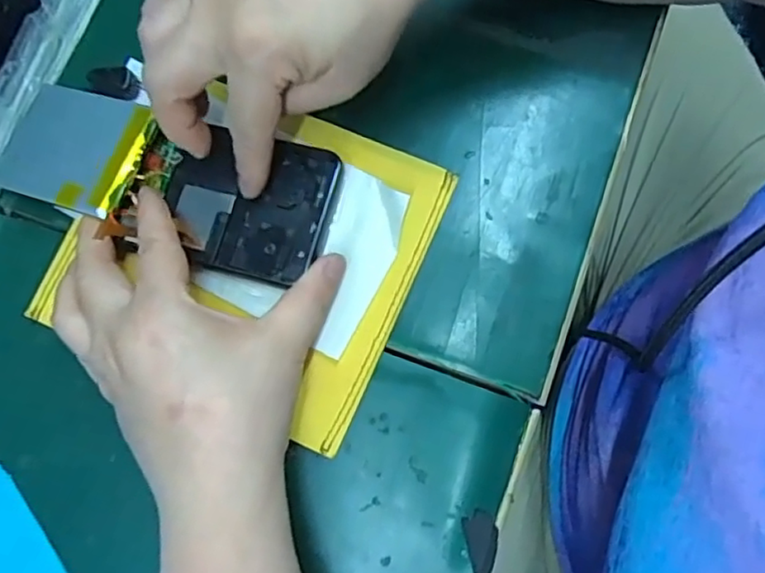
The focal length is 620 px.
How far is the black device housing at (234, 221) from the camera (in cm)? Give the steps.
Endpoints: (166, 185), (324, 226)
Physical size ≈ 8.2 cm
Size in pixels = √((324 − 166)² + (226 − 185)²) = 163 px
Distance from the camera = focal length × physical size / size in pixels = 620 × 8.2 / 163 = 31.2 cm
